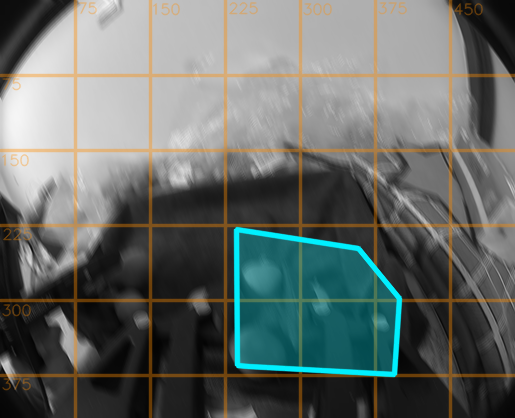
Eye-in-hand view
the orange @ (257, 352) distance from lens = 9 cm
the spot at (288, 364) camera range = 10 cm
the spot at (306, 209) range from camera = 20 cm
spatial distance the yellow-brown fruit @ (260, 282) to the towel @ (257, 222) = 11 cm
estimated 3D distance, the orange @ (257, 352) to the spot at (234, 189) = 18 cm
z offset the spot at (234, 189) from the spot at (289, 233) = 4 cm
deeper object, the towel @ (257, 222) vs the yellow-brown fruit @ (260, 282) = the towel
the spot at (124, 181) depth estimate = 32 cm
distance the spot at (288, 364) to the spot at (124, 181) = 40 cm
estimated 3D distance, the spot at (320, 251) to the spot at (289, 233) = 4 cm
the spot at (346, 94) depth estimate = 26 cm
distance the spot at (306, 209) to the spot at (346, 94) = 22 cm
